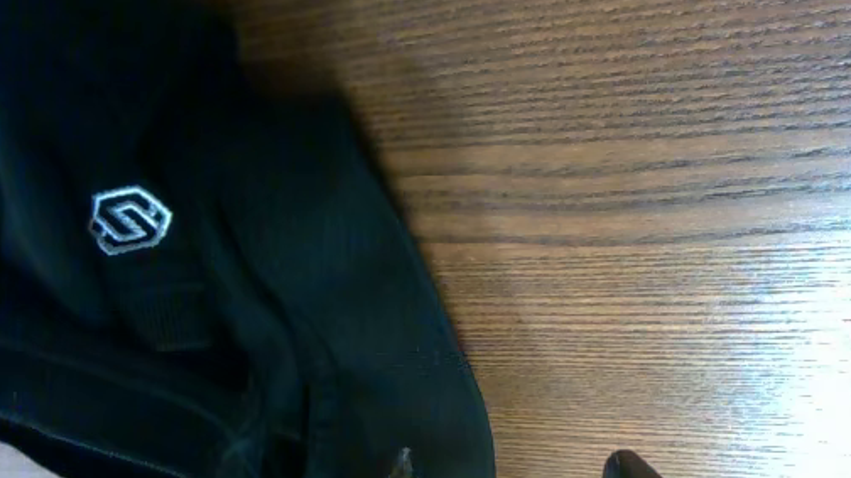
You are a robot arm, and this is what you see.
If the photo were rotated 360 degrees, which side would the black garment at (216,367) end up on, left or right?
Left
If the black garment at (216,367) were dragged vertically to the bottom of the photo, would the bottom-right quarter contain it?
No
